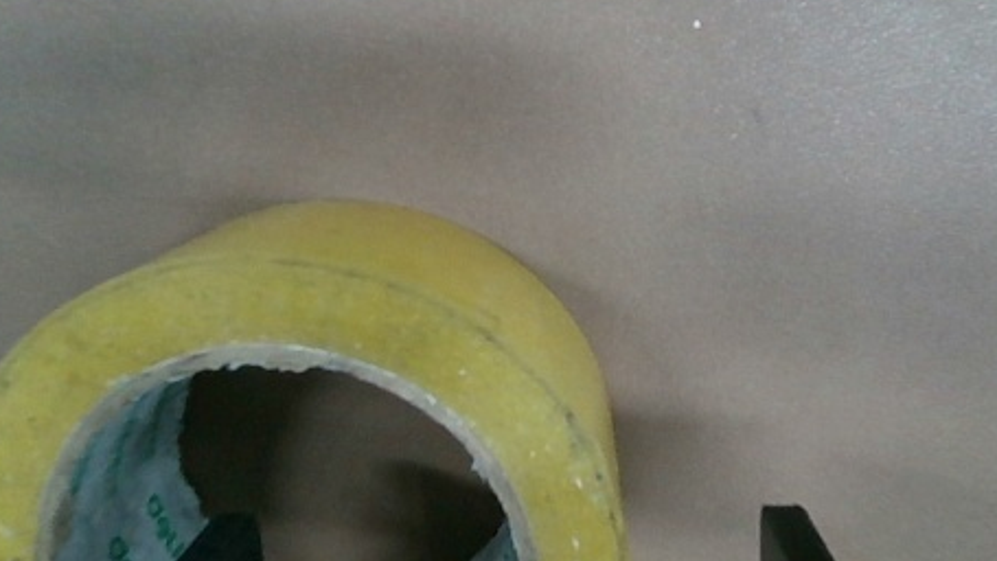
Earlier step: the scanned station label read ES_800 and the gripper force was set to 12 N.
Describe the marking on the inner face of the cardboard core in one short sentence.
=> The pale core has green printed lettering on it.
Should the gripper go up or down in the onboard camera view so it's aimed squarely at the tape at column 413, row 323? Return JSON.
=> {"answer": "up"}
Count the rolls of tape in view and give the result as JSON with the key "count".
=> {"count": 1}
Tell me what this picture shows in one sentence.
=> A roll of yellow tape sits on a plain brownish surface, partly cut off by the frame, with dark gripper tips at the bottom edge.
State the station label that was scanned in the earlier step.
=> ES_800
left or right to line up w/ the tape at column 413, row 323? Return JSON.
=> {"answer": "left"}
